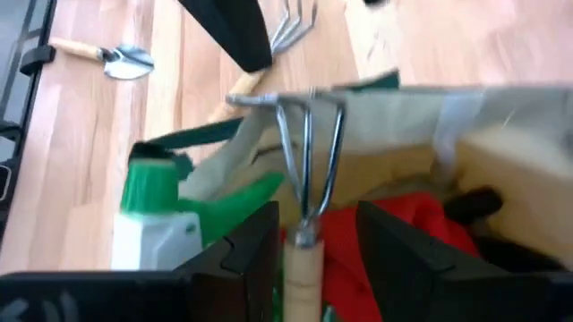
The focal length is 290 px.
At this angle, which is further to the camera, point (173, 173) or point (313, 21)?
point (313, 21)

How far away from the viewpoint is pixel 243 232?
78 millimetres

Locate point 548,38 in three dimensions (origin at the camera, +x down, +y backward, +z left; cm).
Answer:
(-10.0, -23.0, -20.9)

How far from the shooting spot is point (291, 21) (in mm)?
309

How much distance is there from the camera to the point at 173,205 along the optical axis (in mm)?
94

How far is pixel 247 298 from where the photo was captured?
0.06m

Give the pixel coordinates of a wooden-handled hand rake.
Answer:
(304, 170)

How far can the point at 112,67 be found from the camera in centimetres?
36.7

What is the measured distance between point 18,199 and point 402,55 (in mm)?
464

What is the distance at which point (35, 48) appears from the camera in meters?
0.42

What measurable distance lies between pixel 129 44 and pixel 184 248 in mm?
376

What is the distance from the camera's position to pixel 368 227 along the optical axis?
0.09 meters

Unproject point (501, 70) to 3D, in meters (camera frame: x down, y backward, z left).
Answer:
(-0.075, -0.233, -0.175)

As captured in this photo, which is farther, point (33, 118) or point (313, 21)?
point (33, 118)

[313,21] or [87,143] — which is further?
[87,143]

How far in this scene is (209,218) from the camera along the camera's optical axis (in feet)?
0.35

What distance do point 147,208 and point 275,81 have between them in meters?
0.23

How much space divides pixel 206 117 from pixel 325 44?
0.14 metres
